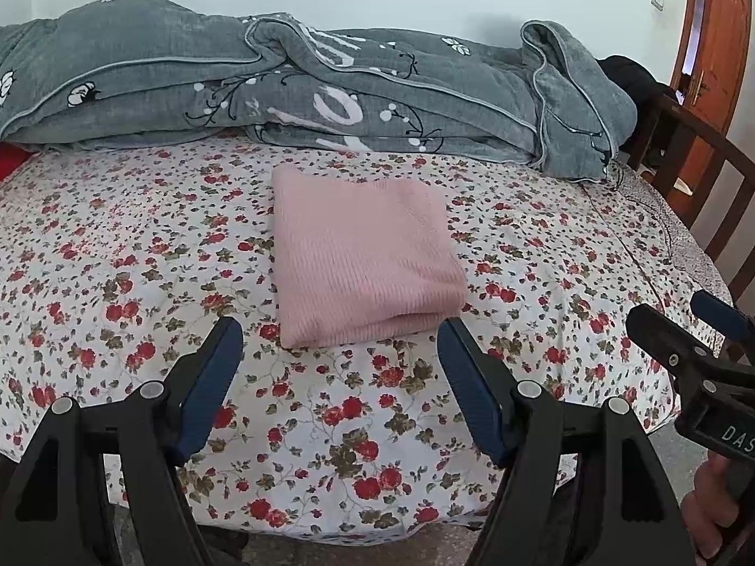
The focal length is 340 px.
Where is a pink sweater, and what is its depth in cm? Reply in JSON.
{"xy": [367, 266], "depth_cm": 30.7}
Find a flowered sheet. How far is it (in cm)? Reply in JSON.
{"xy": [121, 256], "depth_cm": 36.0}
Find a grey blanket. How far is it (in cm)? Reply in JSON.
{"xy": [125, 70], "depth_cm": 46.8}
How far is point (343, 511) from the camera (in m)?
0.207
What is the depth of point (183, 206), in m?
0.453
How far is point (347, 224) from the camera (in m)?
0.359
